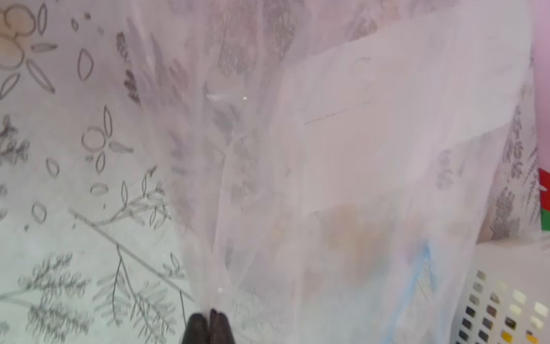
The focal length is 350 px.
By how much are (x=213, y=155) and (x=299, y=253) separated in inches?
3.40

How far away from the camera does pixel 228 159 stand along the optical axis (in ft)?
0.508

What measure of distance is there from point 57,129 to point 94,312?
0.071m

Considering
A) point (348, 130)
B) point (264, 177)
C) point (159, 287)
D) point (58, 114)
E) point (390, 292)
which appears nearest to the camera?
point (58, 114)

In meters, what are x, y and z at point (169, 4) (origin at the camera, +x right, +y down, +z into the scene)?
(-0.039, -0.057, 0.116)

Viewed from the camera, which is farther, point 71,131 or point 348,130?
point 348,130

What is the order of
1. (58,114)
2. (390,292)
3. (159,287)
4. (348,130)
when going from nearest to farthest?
(58,114), (159,287), (348,130), (390,292)

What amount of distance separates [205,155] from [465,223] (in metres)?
0.285

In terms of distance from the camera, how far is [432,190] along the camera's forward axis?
0.294 m

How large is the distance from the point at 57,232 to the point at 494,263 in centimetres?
34.0

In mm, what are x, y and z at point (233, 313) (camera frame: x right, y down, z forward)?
(-23, 68, 186)

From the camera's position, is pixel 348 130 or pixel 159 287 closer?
pixel 159 287

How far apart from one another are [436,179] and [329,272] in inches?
4.69

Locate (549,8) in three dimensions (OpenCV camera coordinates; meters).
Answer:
(0.239, -0.139, 0.349)

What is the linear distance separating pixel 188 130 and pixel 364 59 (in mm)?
111

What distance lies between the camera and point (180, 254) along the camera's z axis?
0.499 feet

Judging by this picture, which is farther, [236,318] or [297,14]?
[236,318]

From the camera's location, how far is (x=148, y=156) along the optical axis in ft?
0.420

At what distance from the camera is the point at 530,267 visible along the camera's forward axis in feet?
1.038

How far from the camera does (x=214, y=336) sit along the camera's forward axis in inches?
3.30

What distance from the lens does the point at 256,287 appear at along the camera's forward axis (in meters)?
0.193

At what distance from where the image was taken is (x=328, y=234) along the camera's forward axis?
0.221 m

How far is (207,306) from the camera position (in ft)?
0.568
